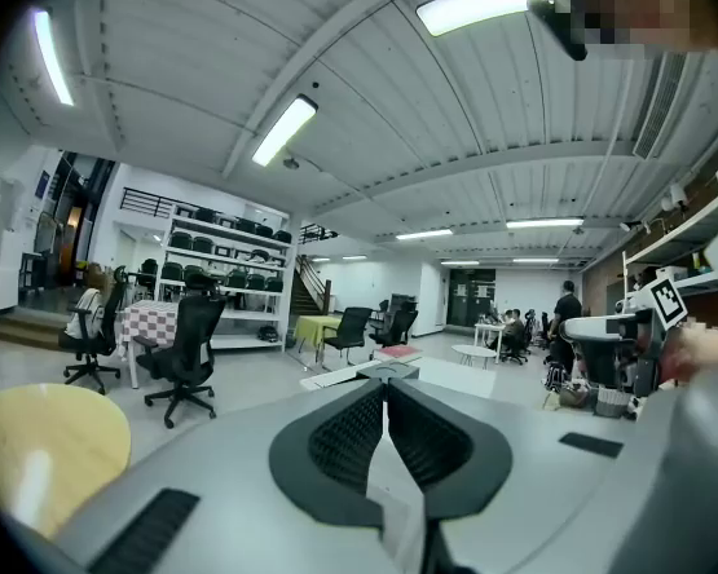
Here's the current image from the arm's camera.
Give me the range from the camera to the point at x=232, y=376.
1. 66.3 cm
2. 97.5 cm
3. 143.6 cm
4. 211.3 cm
4
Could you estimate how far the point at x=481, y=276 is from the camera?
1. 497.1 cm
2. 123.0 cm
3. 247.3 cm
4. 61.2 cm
1
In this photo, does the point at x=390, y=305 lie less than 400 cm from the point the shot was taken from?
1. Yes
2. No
2
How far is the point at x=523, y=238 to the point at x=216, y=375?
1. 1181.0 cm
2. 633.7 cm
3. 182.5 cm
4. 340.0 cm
2
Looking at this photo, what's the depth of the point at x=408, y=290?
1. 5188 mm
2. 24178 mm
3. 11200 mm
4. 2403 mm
1
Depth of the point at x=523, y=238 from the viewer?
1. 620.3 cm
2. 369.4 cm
2
